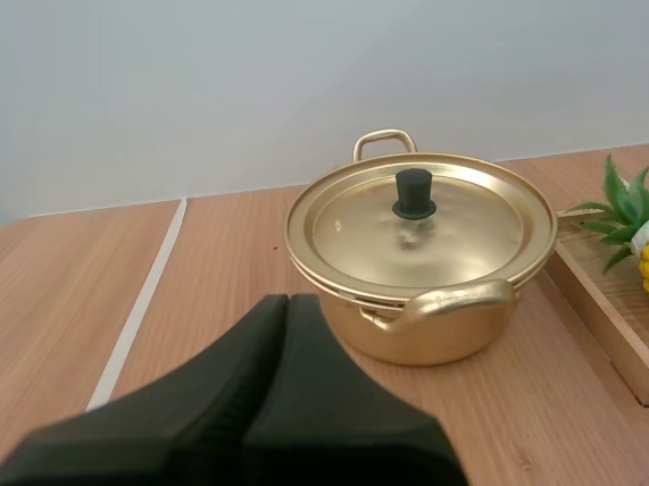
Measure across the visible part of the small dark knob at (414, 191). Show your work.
True size ≈ 3.3 cm
Edge pixels: (414, 168), (414, 219)
Size in the image = 219 - 168 = 51 px
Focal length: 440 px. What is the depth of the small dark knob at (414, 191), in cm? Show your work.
Distance = focal length · true size / size in the image = 440 · 3.3 / 51 = 28.5 cm
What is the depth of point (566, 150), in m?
0.502
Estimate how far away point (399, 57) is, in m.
0.431
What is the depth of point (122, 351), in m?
0.307
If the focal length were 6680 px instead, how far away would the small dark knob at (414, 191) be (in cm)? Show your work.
Distance = focal length · true size / size in the image = 6680 · 3.3 / 51 = 432.2 cm
